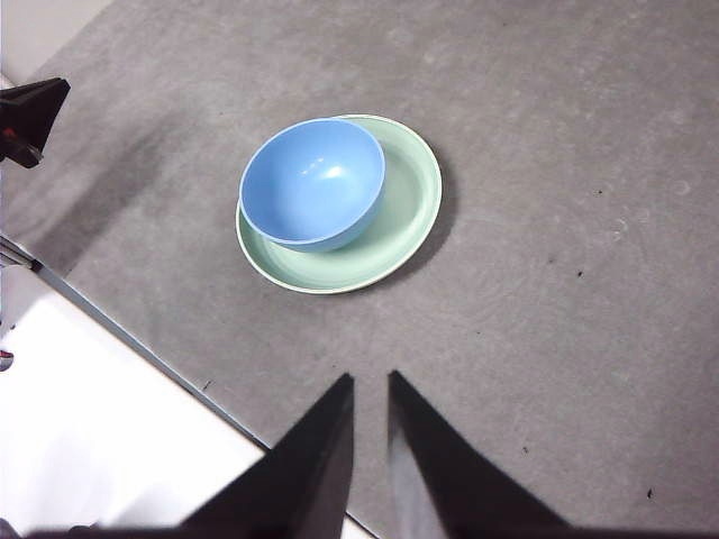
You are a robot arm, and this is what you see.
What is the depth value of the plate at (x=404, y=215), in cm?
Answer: 46.5cm
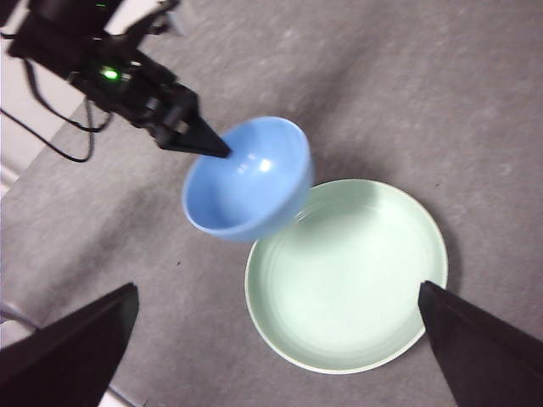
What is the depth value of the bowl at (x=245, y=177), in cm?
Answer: 42.4cm
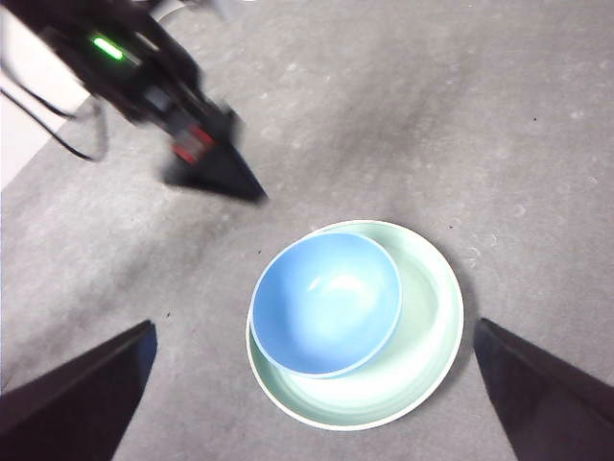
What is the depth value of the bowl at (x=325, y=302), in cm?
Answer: 42.5cm
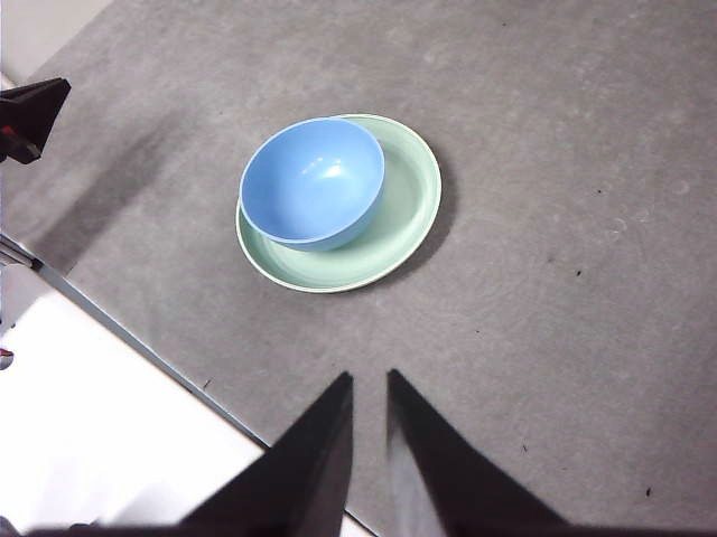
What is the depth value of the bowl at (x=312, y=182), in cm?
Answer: 49.5cm
